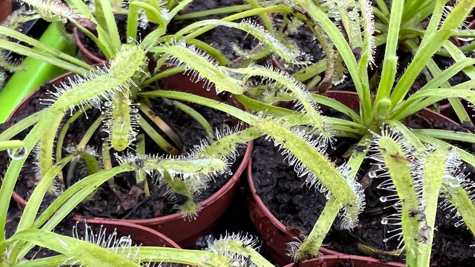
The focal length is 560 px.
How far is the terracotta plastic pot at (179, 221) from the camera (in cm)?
26.2
